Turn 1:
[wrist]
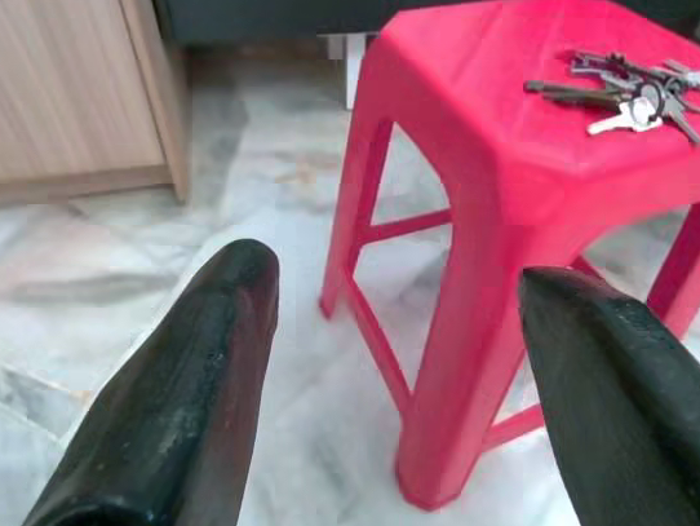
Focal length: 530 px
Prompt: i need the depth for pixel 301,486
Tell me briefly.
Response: That's 63.0 centimetres.

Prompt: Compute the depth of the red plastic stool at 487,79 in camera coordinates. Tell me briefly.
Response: Approximately 39.2 centimetres.

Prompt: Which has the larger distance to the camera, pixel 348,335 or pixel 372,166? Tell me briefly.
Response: My answer is pixel 348,335.

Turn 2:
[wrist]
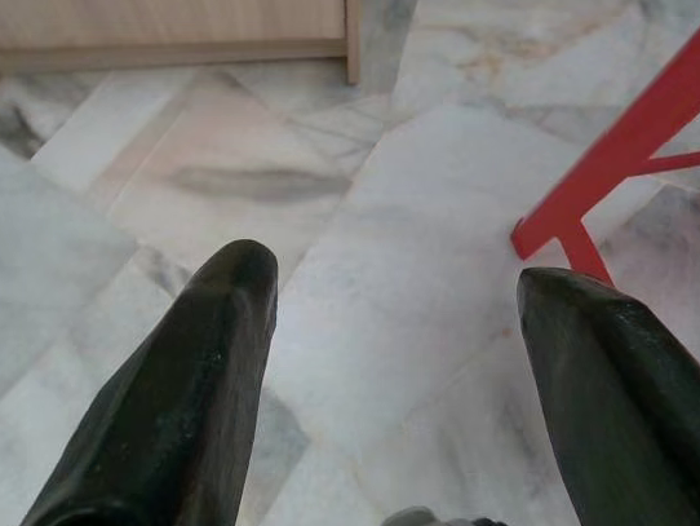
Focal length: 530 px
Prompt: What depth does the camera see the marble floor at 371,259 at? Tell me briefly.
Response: About 68.0 centimetres from the camera.

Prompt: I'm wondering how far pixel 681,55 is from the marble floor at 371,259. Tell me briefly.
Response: Best guess: 40.2 centimetres.

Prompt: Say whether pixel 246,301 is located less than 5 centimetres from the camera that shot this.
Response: nope

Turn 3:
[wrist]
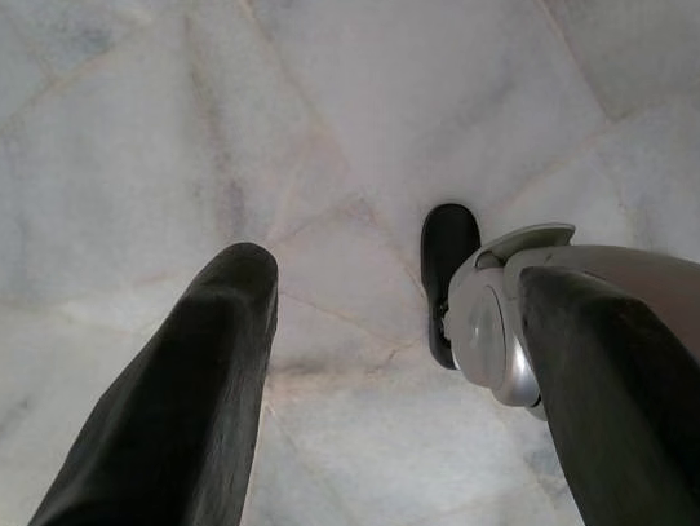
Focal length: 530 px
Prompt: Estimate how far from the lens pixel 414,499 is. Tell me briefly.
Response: Around 67.0 centimetres.

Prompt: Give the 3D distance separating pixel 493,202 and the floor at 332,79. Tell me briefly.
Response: That's roughly 24.0 centimetres.

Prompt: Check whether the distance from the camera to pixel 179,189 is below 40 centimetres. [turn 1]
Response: nope

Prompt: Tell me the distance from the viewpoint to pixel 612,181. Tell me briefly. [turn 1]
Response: Roughly 32.7 centimetres from the viewpoint.

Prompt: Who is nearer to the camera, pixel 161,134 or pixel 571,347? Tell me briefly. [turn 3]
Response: It's pixel 571,347.

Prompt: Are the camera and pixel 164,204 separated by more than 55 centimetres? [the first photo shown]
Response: yep

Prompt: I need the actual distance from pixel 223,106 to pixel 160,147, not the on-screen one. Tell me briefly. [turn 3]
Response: Somewhere around 9.1 centimetres.

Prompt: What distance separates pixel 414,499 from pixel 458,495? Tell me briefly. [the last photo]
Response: Around 5.7 centimetres.

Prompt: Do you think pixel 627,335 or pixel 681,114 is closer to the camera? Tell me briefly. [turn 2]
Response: Pixel 627,335 is closest.

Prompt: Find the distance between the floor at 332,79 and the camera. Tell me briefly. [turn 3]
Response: That's 61.2 centimetres.

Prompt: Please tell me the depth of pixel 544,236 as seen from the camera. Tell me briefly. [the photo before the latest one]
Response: It's about 61.4 centimetres away.

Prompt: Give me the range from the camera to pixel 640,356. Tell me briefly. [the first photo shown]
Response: 6.5 centimetres, roughly.

